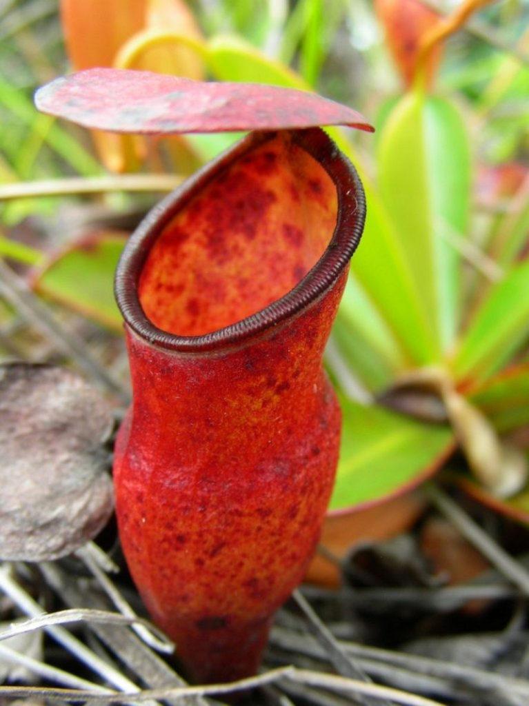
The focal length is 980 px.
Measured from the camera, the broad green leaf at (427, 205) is 0.264 metres away.
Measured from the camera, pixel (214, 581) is 0.154 metres away.
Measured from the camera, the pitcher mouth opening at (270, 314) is 0.133 metres away.
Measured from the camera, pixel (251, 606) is 0.158 metres away.
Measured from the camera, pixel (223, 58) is 0.223 metres away.
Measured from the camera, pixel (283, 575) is 0.157 metres away.
